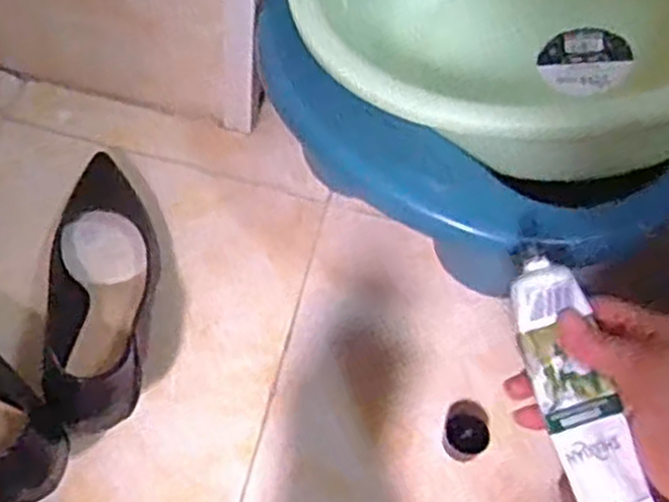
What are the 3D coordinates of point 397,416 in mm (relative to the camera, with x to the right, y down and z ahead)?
(46, 122, 598)

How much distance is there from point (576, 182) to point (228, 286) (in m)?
0.28

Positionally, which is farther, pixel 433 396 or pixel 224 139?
pixel 224 139

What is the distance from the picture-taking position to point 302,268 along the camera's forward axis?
2.099 ft

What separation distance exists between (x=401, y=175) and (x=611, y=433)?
199mm

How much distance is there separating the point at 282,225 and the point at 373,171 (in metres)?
0.16

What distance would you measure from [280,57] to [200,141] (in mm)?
189

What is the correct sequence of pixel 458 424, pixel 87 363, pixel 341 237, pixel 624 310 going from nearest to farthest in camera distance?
pixel 624 310 → pixel 87 363 → pixel 458 424 → pixel 341 237

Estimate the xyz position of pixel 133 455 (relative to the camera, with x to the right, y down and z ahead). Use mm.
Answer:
(-144, 145, 561)

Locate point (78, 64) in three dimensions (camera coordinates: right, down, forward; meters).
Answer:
(-0.229, -0.167, 0.681)

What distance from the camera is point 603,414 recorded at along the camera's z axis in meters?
0.43

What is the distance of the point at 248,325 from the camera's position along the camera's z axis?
2.013 feet

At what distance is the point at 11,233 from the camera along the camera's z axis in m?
0.63

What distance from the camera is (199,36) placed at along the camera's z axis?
0.62 metres

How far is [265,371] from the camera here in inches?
23.53

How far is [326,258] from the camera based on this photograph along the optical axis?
2.112 ft

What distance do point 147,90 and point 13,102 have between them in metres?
0.12

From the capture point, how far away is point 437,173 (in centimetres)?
51.4

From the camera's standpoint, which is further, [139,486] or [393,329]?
[393,329]

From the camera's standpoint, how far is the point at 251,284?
0.63 meters

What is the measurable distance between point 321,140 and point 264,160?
17.2 cm

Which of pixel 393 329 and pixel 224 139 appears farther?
pixel 224 139

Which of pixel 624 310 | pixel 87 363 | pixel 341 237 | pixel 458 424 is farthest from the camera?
pixel 341 237
